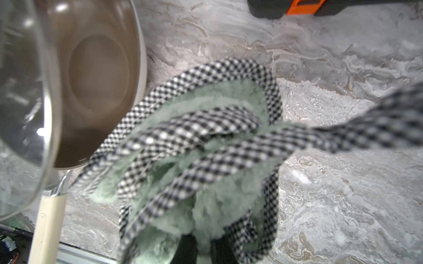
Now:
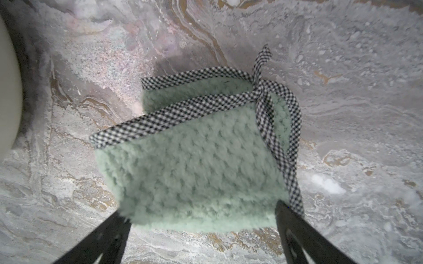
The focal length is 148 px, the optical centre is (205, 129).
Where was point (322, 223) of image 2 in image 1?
[298, 203]
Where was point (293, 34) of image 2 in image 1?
[284, 94]
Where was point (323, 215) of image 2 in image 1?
[299, 198]
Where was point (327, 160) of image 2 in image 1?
[300, 162]
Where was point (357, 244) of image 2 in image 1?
[319, 220]
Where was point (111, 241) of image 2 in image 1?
on the gripper
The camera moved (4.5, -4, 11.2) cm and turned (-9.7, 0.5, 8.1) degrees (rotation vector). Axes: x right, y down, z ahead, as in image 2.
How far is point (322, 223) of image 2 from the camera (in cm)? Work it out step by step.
In image 1: (298, 203)
Lens distortion: small, but non-square pixels can throw off triangulation
Depth ≈ 15.1 cm
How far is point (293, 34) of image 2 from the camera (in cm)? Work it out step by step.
In image 1: (284, 94)
Lens distortion: small, but non-square pixels can throw off triangulation
Depth ≈ 11.3 cm
